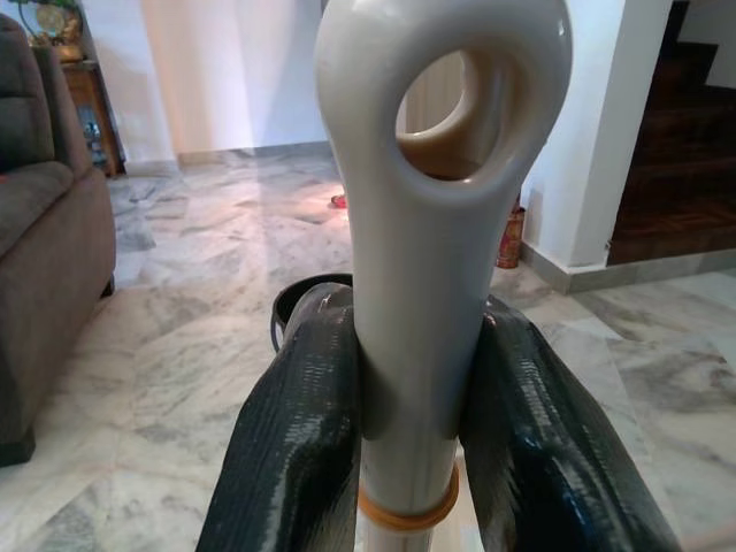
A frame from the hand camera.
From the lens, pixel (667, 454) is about 101 centimeters away.
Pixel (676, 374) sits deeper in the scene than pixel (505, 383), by 117 centimeters.
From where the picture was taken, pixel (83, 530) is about 90 centimeters away.
